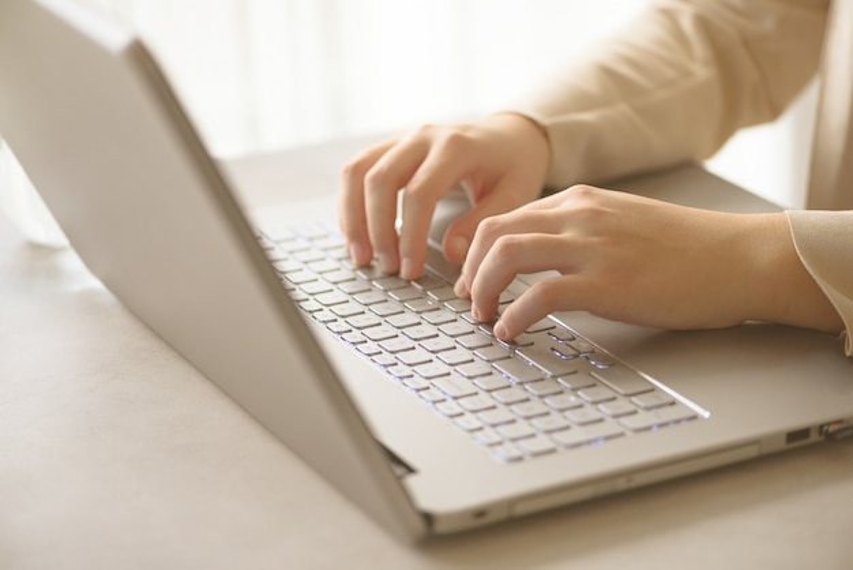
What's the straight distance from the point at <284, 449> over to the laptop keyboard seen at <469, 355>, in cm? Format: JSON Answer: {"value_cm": 13.0}
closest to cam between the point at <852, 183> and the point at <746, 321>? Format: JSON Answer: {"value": "point at <746, 321>"}
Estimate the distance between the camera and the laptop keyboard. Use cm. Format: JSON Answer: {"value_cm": 111.3}
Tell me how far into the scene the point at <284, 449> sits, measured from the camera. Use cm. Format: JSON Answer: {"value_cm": 104.9}
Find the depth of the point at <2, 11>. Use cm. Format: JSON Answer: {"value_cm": 104.1}
